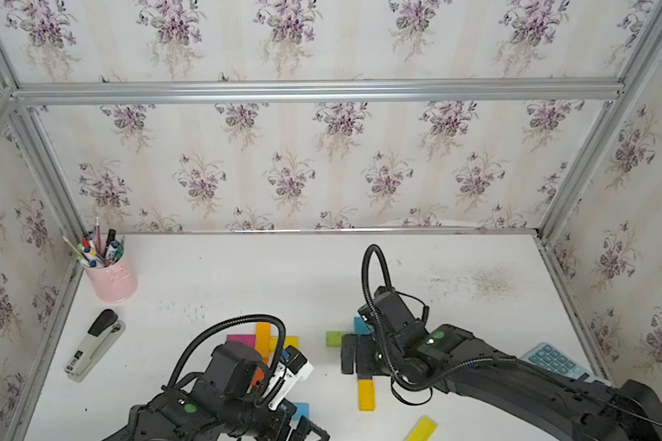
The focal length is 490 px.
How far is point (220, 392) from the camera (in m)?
0.639
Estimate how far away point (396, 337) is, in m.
0.677
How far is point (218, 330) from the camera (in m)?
0.620
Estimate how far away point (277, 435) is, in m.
0.699
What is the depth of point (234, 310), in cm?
108.6
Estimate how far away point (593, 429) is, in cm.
45.4
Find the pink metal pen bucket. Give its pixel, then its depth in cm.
(116, 283), 104.6 cm
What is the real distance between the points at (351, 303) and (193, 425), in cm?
58.5
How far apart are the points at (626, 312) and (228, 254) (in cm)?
90.5
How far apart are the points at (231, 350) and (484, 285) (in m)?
0.715
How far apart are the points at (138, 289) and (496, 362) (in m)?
0.822
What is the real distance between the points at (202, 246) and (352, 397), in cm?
55.7
